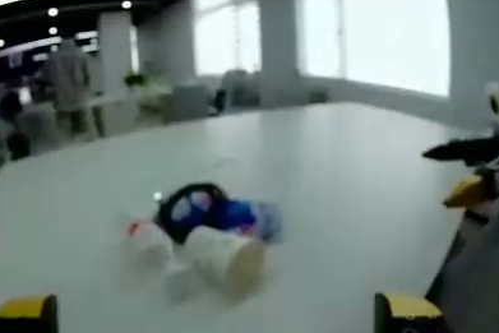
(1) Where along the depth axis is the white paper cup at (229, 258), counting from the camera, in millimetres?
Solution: About 288 mm.
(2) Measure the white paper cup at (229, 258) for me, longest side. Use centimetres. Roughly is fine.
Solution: I'd put the white paper cup at (229, 258) at 10 cm.
